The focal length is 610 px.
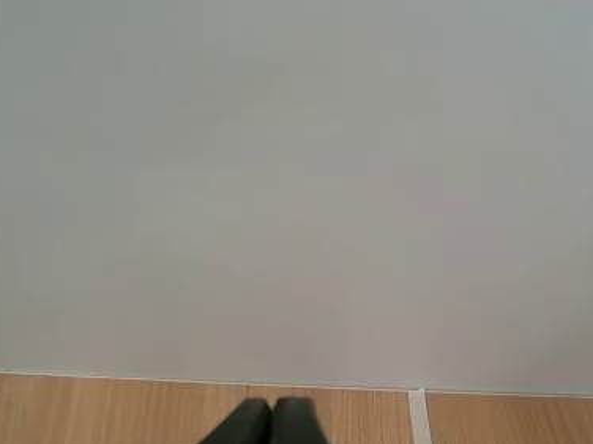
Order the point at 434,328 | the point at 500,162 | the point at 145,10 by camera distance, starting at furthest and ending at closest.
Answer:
1. the point at 434,328
2. the point at 500,162
3. the point at 145,10

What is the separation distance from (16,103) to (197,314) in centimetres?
15.4

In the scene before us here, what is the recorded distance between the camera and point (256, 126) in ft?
0.89

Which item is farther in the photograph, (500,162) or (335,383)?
(335,383)

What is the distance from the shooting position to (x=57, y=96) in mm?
264

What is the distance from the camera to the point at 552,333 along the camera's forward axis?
377mm

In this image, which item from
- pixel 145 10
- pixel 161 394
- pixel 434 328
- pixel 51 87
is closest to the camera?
pixel 145 10

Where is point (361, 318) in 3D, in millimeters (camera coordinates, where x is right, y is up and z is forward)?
(40, -59, 366)

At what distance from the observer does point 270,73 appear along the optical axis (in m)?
0.25

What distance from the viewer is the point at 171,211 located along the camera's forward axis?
1.008 ft

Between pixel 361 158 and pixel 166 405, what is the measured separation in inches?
8.57

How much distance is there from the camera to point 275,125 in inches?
10.70

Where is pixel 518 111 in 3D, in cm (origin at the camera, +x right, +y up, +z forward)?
(9.8, 4.9, 26.5)

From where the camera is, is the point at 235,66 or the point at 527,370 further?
the point at 527,370

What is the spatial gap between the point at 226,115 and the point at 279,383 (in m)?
0.21

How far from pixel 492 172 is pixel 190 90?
14.4cm

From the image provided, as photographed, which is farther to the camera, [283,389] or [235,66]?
[283,389]

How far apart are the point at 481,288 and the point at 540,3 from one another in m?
0.17

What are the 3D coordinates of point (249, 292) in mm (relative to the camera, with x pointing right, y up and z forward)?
(-26, -40, 349)

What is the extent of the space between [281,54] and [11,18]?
0.331 ft

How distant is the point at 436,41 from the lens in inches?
9.60

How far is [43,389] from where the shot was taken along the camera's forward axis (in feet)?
1.30

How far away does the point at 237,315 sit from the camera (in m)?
0.36
